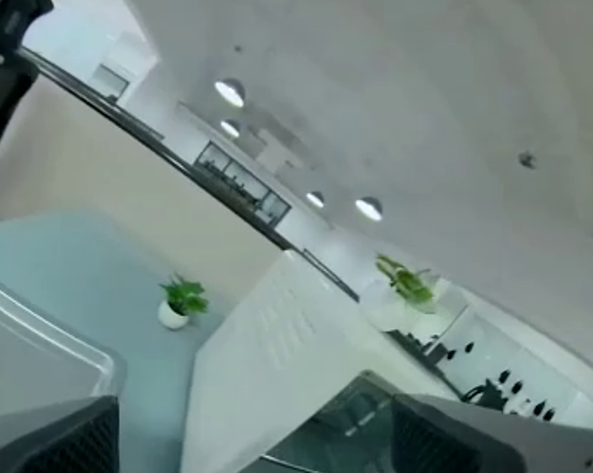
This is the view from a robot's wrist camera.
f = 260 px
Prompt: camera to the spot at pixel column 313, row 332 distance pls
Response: roughly 22.9 centimeters

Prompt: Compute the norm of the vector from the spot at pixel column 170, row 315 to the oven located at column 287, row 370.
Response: roughly 31.5 centimeters

